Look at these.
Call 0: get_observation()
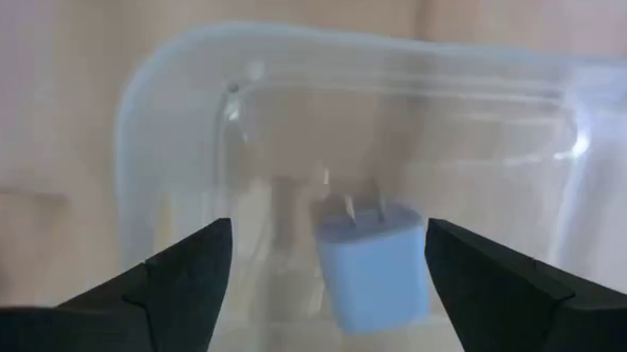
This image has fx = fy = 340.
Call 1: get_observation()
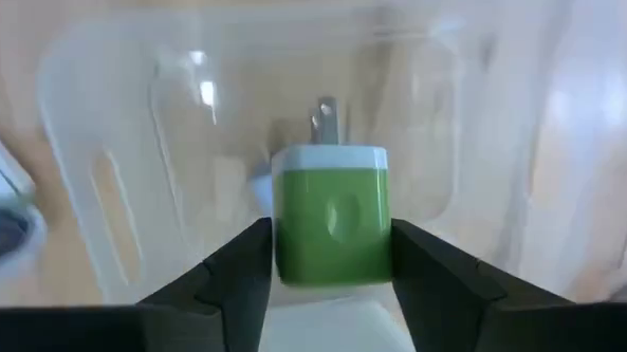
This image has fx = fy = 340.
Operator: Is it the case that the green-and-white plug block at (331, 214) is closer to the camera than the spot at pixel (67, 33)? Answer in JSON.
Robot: {"answer": true}
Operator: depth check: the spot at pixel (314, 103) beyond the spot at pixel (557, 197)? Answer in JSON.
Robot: {"answer": false}
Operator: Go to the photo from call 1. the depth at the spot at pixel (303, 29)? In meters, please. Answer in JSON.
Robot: {"answer_m": 0.183}
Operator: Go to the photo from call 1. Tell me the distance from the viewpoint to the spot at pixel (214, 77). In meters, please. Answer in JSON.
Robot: {"answer_m": 0.182}
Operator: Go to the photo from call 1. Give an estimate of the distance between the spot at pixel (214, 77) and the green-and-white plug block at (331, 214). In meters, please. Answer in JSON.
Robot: {"answer_m": 0.120}
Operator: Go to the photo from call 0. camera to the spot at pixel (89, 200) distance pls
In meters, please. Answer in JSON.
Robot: {"answer_m": 0.148}
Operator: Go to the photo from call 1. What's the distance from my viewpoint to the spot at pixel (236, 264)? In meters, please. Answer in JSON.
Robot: {"answer_m": 0.072}
